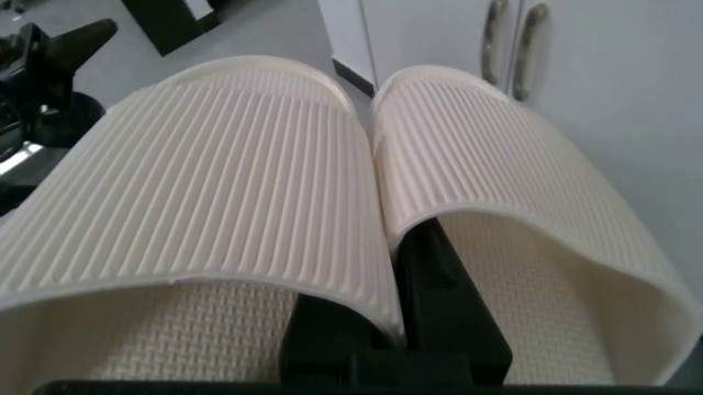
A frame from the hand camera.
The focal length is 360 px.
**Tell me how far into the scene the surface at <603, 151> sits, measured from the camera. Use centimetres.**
38.7 cm.

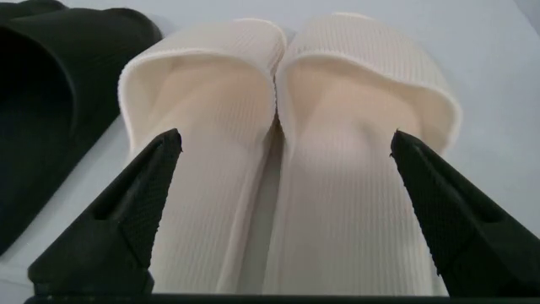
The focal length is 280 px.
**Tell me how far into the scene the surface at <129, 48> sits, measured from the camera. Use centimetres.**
22.2 cm.

